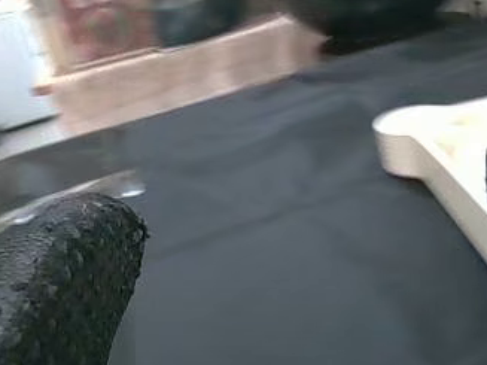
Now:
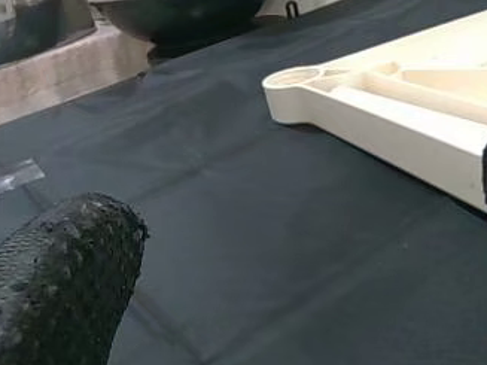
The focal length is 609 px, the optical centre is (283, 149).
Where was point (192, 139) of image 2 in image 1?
[297, 173]
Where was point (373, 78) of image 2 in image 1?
out of view
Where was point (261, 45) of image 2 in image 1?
[422, 55]
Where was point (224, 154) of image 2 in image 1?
[318, 202]
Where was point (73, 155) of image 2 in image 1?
[181, 170]
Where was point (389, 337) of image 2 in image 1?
out of view
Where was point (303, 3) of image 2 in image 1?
out of view
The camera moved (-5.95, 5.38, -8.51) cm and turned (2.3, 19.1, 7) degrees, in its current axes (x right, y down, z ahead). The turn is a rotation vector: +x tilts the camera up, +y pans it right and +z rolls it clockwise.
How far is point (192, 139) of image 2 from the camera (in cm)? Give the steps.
Match in image 1: (297, 173)
Lens distortion: small
Without the rotation = (297, 173) rotated by (-2.3, -19.1, -7) degrees = (93, 210)
Parallax in x = 93 - 192 = -99 px
Pixels from centre = 93 - 283 = -190 px
Depth = (focal length * move right - pixels from centre * move ahead) / parallax = (609 * (-5.95) - (-190) * (-8.51)) / (-99) = (-3623.55 - 1616.9) / (-99) = -5240.45 / (-99) = 52.9 cm
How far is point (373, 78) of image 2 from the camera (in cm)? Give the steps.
Match in image 1: out of view, so can't triangulate
Depth by eye ≈ 48.3 cm
